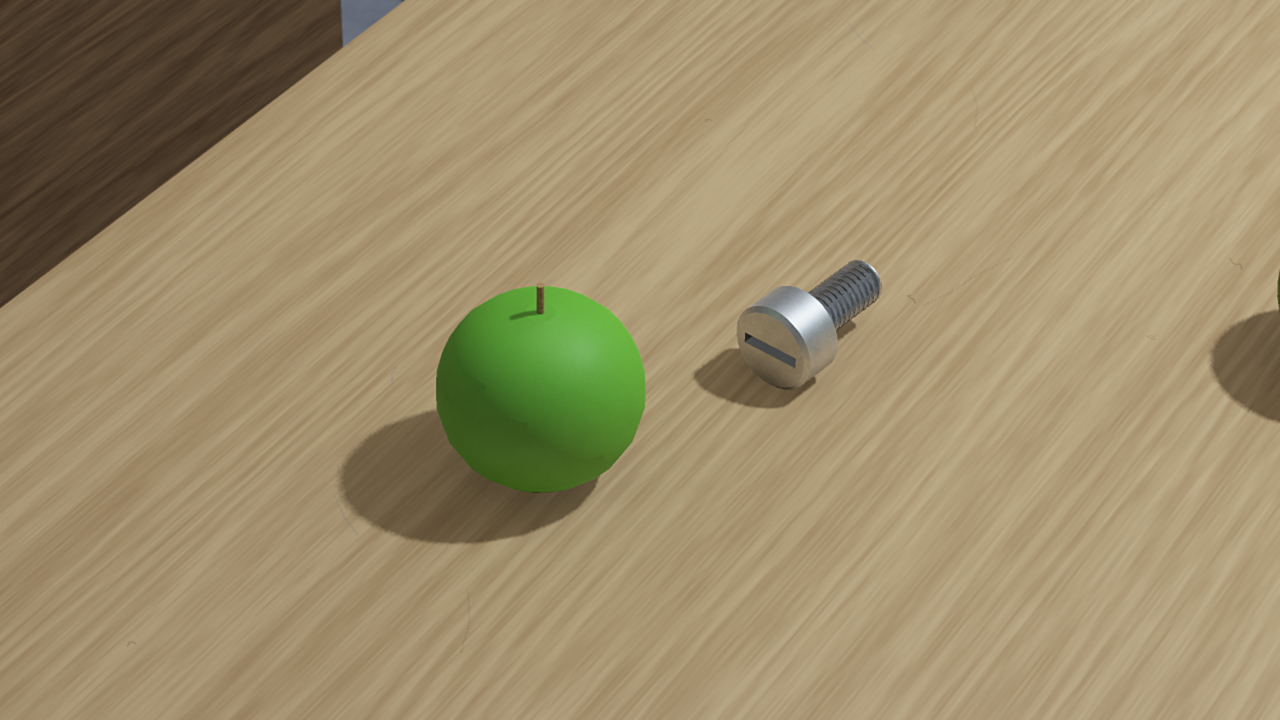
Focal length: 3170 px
From the lens, the bolt located at x=803, y=325 is about one hundred one centimetres away.
